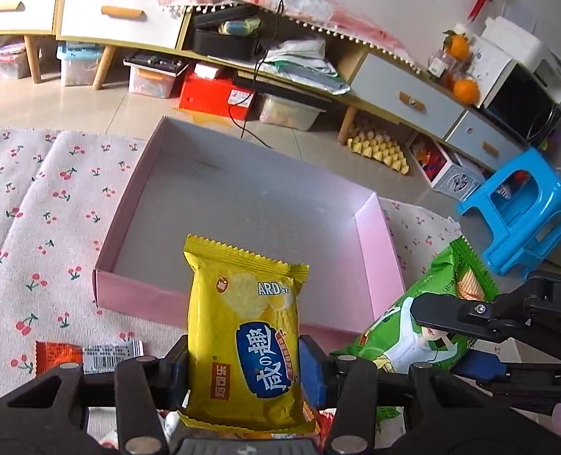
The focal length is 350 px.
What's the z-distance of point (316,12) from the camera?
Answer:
Roughly 89.6 centimeters
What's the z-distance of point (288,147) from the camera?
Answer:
Roughly 111.7 centimeters
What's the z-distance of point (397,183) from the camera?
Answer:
Roughly 127.6 centimeters
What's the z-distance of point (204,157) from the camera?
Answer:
Roughly 35.8 centimeters
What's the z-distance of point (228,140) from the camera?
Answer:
Roughly 35.1 centimeters
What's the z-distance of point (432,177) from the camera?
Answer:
Roughly 140.0 centimeters
